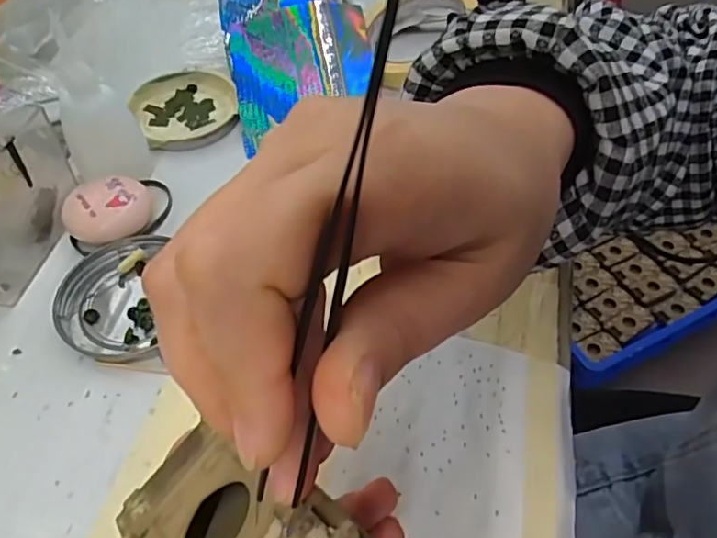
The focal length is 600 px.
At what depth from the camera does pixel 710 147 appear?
28.3 cm

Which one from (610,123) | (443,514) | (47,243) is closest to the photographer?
(610,123)

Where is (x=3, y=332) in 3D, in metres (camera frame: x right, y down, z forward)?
(-0.186, 0.033, 0.325)

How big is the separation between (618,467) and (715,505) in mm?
173

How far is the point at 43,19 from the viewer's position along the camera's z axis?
1.540 feet

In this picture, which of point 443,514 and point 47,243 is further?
point 47,243

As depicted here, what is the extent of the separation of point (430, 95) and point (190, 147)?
9.43 inches

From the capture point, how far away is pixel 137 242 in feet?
1.167

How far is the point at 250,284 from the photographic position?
10.1 centimetres

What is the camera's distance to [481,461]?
0.277 m

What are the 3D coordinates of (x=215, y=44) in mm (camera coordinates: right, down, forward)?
(-114, -181, 485)

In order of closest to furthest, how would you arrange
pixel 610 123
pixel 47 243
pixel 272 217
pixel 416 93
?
pixel 272 217
pixel 610 123
pixel 416 93
pixel 47 243

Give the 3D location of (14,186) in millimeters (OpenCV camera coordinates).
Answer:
(-183, -44, 327)

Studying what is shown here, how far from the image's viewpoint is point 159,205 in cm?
38.0

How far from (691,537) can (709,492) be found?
32 millimetres

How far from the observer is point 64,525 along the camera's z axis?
0.267 meters

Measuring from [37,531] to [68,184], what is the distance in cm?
19.7

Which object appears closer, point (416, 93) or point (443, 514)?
point (416, 93)

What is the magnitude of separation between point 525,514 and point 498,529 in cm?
1.4

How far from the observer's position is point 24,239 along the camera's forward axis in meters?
0.347

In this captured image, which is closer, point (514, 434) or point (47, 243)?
point (514, 434)

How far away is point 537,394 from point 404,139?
0.707 feet

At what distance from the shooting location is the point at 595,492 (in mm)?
436
